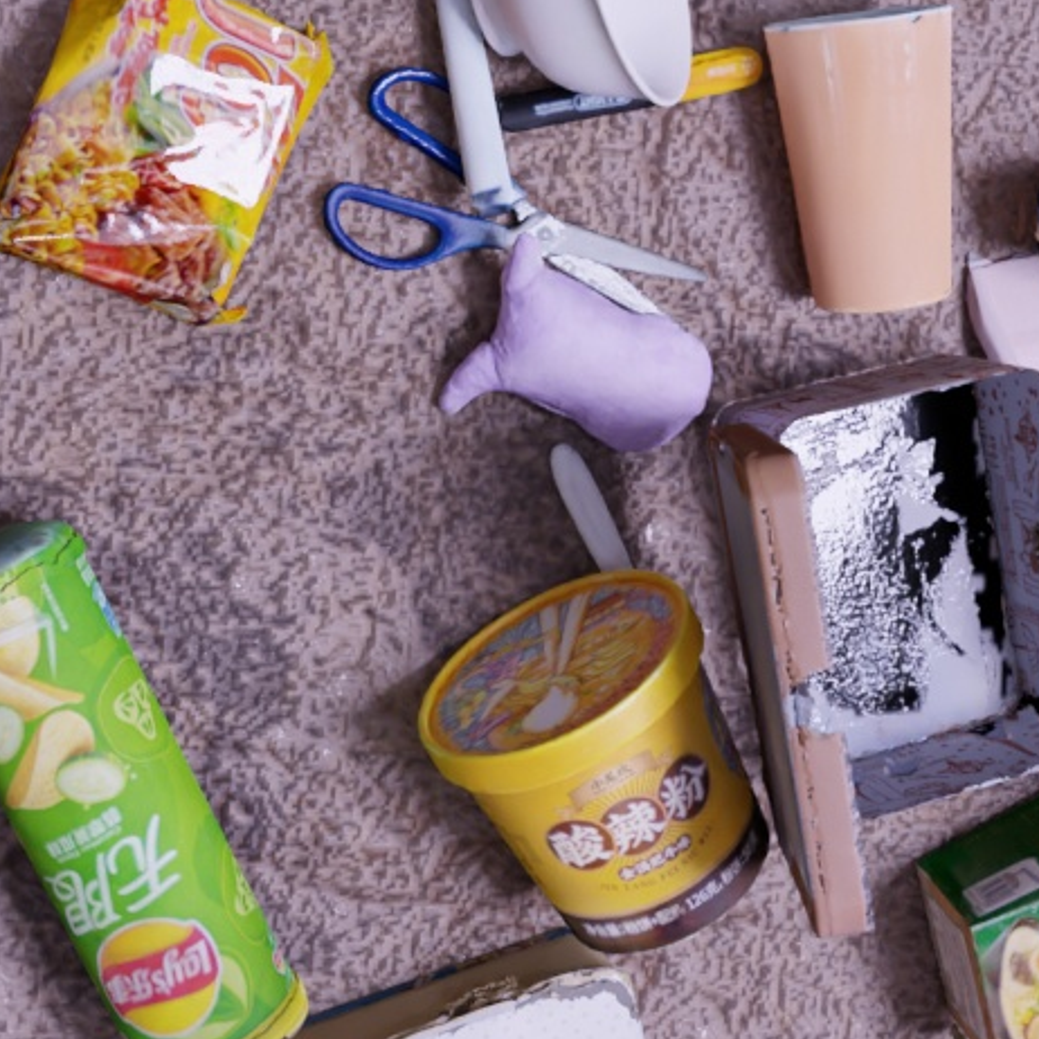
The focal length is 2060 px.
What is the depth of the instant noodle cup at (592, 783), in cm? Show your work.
Opposite edges: (521, 602), (688, 935)
Real size ≈ 15.0 cm
Size in the image = sqrt((688 - 521)^2 + (935 - 602)^2) = 373 px
Distance from the camera = focal length * real size / size in the image = 2060 * 15.0 / 373 = 82.8 cm
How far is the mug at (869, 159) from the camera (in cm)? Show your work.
Opposite edges: (857, 13), (885, 312)
Real size ≈ 12.6 cm
Size in the image = sqrt((885 - 857)^2 + (312 - 13)^2) = 300 px
Distance from the camera = focal length * real size / size in the image = 2060 * 12.6 / 300 = 86.5 cm
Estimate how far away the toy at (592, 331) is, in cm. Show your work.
Opposite edges: (497, 310), (705, 409)
Real size ≈ 9.5 cm
Size in the image = sqrt((705 - 497)^2 + (409 - 310)^2) = 230 px
Distance from the camera = focal length * real size / size in the image = 2060 * 9.5 / 230 = 85.1 cm
